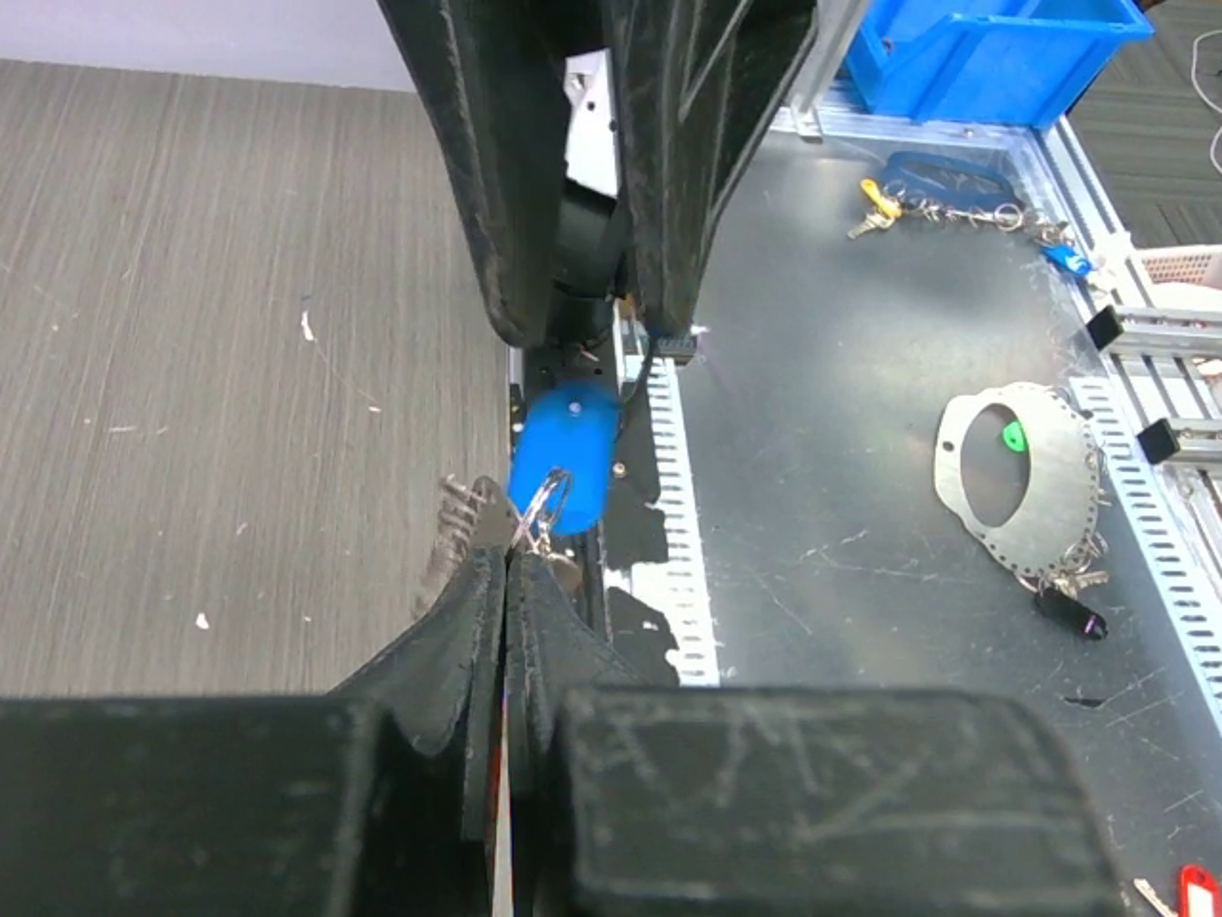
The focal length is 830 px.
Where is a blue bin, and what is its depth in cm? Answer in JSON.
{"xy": [990, 62], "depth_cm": 77.4}
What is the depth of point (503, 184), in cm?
15.1
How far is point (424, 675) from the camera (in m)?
0.087
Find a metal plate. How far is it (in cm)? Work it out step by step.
Pixel: (1047, 526)
Endpoints: (955, 399), (1087, 540)
Size in pixels = √((1087 - 955)² + (540 - 399)²) = 193 px
Real size ≈ 13.7 cm
Depth = focal length × real size / size in pixels = 830 × 13.7 / 193 = 58.9 cm
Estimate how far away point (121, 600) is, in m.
0.502
